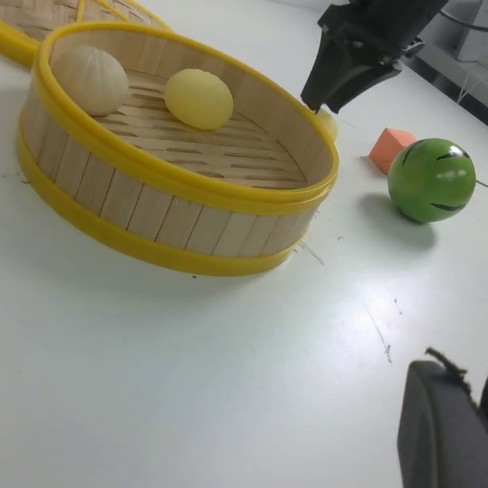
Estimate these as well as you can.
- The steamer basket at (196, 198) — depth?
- Roughly 35 centimeters.
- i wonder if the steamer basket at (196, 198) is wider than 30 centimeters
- No.
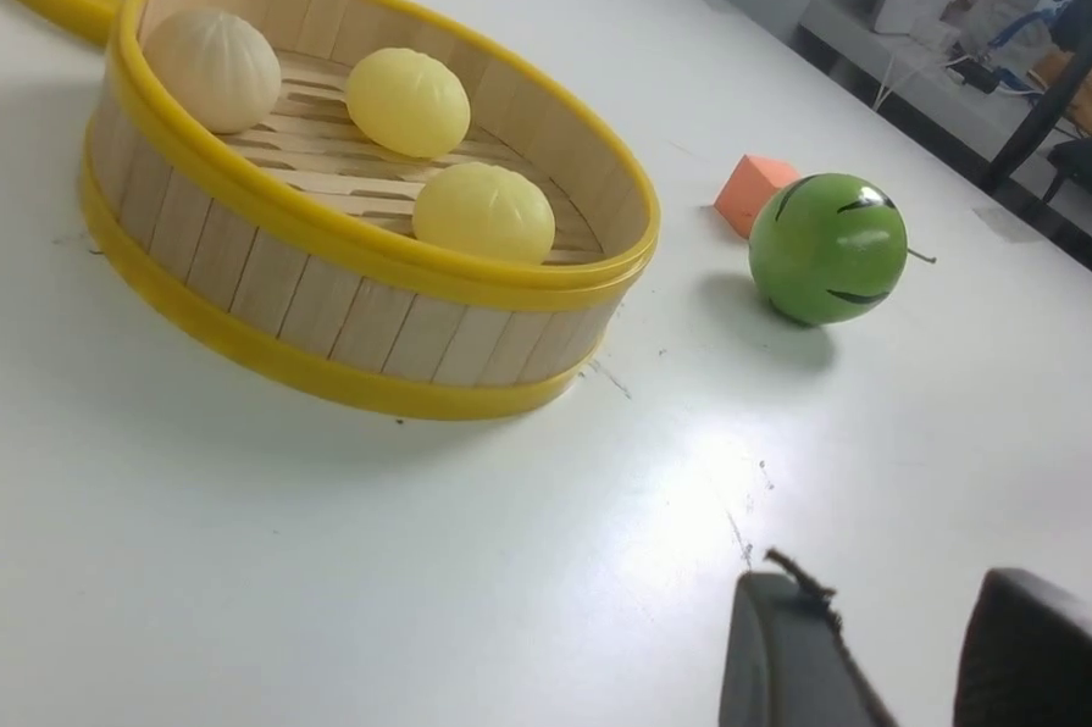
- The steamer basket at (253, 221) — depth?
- Roughly 35 centimeters.
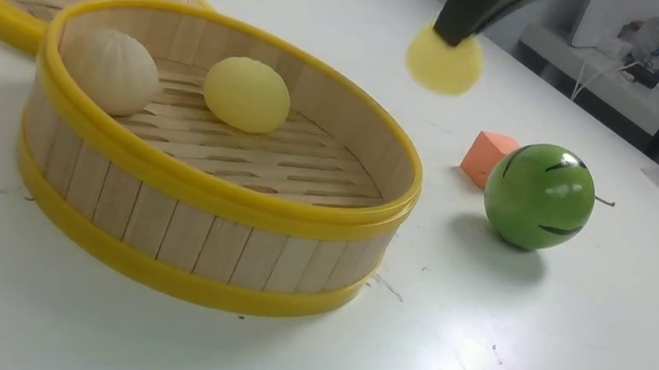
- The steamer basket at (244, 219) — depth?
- Roughly 35 centimeters.
